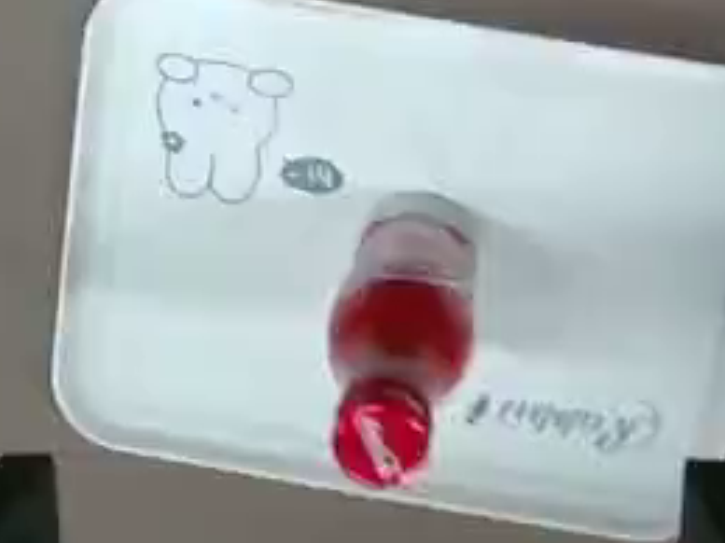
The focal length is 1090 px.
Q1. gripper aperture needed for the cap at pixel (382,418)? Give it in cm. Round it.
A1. 3

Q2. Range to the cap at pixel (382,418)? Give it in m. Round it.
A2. 0.31

